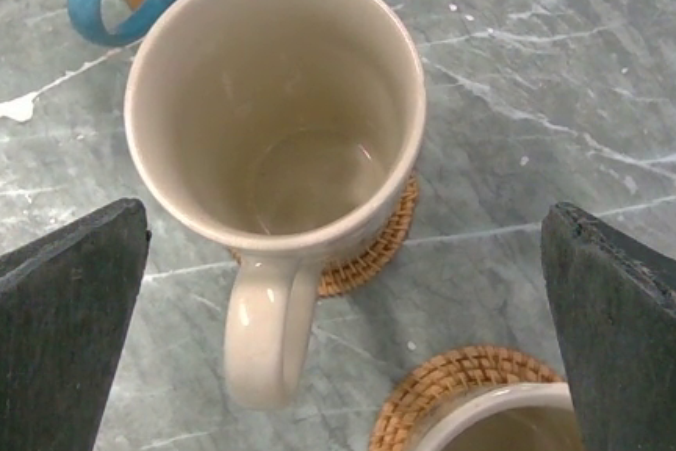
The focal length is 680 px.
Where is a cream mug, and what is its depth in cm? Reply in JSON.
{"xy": [276, 85], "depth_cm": 27.6}
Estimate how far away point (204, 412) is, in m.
0.32
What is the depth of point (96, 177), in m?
0.35
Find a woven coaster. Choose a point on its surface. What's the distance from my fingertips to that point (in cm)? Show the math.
Where the fingertips would meet: at (342, 218), depth ≈ 14.9 cm
Woven coaster: at (345, 276), depth ≈ 33.0 cm
Forward = object depth − fingertip depth = 33.0 − 14.9 = 18.1 cm
Right of the fingertips ≈ -0.6 cm
Down from the fingertips ≈ 5.1 cm
Total distance = √(forward² + right² + down²) = √(18.1² + (-0.6)² + 5.1²) = 18.8 cm
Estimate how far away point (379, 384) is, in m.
0.32
